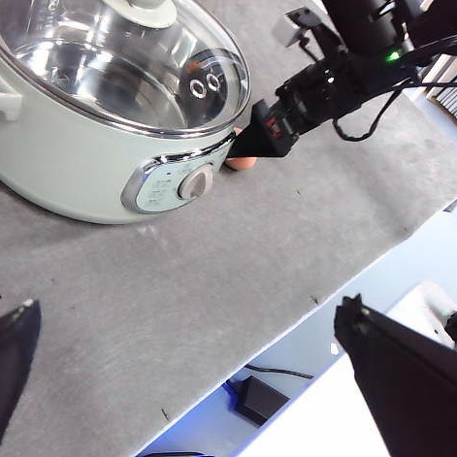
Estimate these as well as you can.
Question: hand lined up w/ the egg to within 0.04m?
A: No
B: Yes
Answer: A

Question: Should the jaws be shifted right to match up with the pot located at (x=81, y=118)?
A: Yes
B: No
Answer: B

Question: In camera terms, does the TCP go up or down to point at the pot?
A: down
B: up
Answer: B

Question: Is the gripper going to be short of the egg even after moving 0.2m in the direction it points?
A: No
B: Yes
Answer: B

Question: How far must I push the gripper forward so the fingertips line up with the pot?
A: 0.116m
B: 0.068m
C: 0.197m
D: 0.040m
Answer: C

